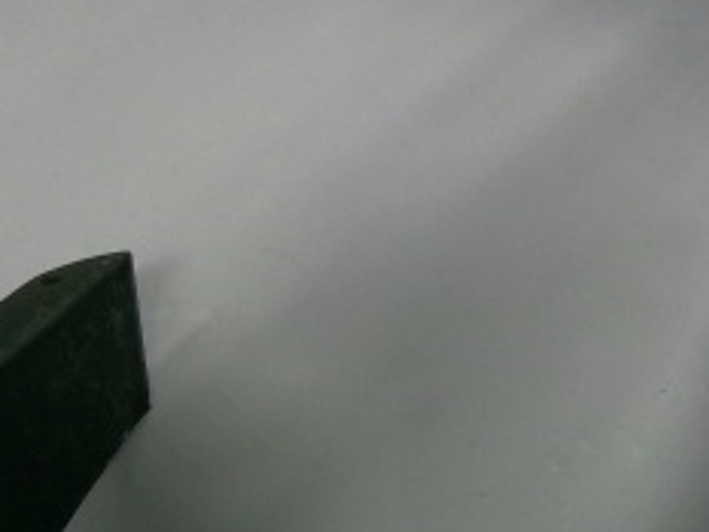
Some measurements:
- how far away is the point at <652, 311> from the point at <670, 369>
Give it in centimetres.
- About 1.2 cm.
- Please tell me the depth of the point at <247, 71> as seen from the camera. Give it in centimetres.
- About 16.1 cm.
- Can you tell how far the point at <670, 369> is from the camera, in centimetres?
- About 12.7 cm.
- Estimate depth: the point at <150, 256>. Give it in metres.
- About 0.143 m.
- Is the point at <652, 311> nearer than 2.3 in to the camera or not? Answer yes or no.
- No.
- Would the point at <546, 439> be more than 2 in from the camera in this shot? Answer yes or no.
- Yes.
